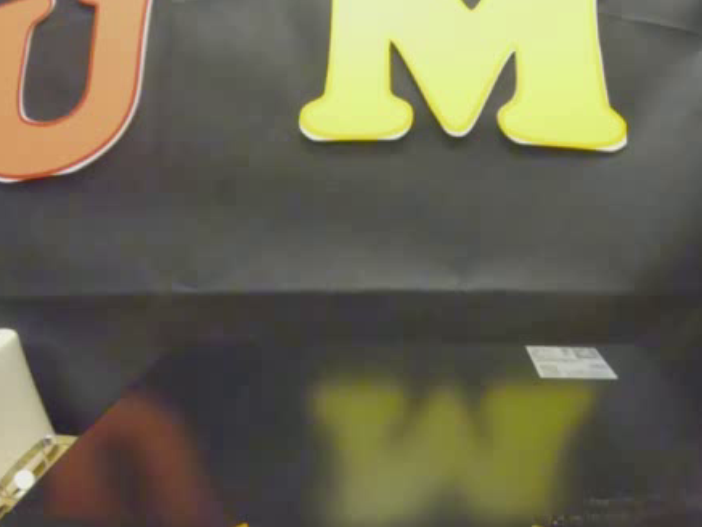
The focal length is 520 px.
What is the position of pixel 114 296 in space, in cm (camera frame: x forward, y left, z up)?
(54.1, 26.7, -3.3)

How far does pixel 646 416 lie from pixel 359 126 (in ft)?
1.356

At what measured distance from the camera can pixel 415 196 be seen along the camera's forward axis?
1.704 feet

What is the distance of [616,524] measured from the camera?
13.6 centimetres

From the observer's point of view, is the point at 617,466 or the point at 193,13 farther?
the point at 193,13

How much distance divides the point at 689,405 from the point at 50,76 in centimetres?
71.2

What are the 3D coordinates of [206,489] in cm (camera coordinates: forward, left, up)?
(17.0, 5.6, -9.4)

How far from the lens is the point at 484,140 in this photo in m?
0.510

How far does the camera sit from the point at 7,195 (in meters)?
0.529

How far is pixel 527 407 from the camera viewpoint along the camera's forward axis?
0.227 meters

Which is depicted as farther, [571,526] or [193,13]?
[193,13]

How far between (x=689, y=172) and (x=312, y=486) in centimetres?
55.1

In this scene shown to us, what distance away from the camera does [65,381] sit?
0.556 metres

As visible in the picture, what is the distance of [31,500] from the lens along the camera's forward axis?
0.155 m

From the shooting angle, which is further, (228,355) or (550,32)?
(550,32)

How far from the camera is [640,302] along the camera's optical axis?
1.672ft

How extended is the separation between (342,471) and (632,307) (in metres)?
0.457
